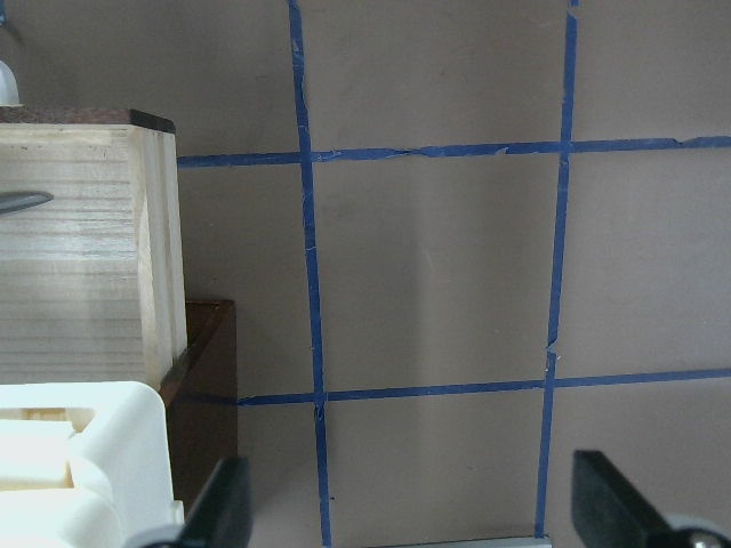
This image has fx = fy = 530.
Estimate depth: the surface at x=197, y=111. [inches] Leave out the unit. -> 18.2
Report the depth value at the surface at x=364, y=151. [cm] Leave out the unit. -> 47.8
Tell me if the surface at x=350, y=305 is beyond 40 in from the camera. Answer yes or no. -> No.
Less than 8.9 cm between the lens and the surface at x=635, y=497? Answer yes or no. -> No.
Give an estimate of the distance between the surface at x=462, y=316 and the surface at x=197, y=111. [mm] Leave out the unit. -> 312
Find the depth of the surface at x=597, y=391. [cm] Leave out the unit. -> 55.6
